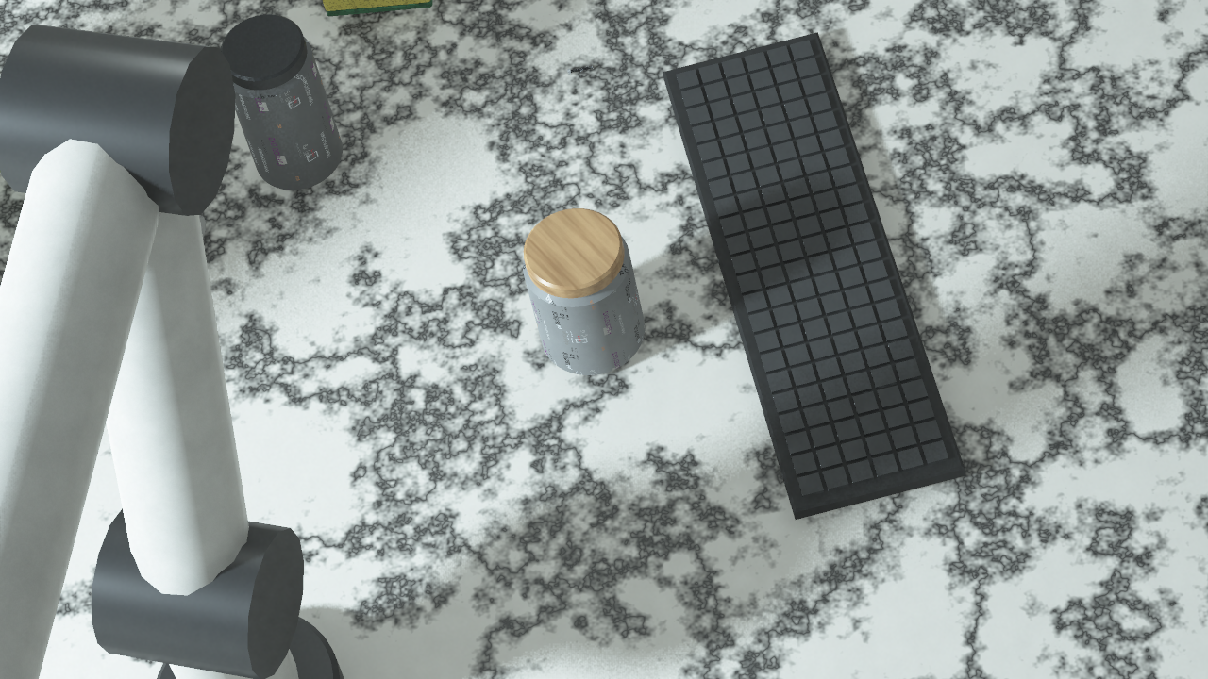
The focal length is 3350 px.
[request] I'd like to know the distance between the jar at pixel column 583, row 291 and the keyboard at pixel column 812, row 278. Roughly is fine. Use a full sentence.
[reply] The Euclidean distance from the jar at pixel column 583, row 291 to the keyboard at pixel column 812, row 278 measures 0.2 m.
[request] camera to the keyboard at pixel column 812, row 278 distance pls
Roughly is fine. Use a full sentence.
[reply] The distance between the lens and the keyboard at pixel column 812, row 278 is 2.6 m.
[request] is the camera less than 6 m away from the surface at column 866, row 482
[reply] Yes.
[request] Guess how far the jar at pixel column 583, row 291 is from the lens. Roughly is fine. Use a full sentence.
[reply] The range from the camera to the jar at pixel column 583, row 291 is 2.5 m.
[request] What's the camera depth reading for the surface at column 723, row 469? Roughly is fine. Use a full sentence.
[reply] Along the camera's viewing axis, the surface at column 723, row 469 is 2.5 m out.
[request] Camera-to-surface at column 601, row 429 range? Roughly is fine. Use a full sentence.
[reply] The distance between the lens and the surface at column 601, row 429 is 2.5 m.
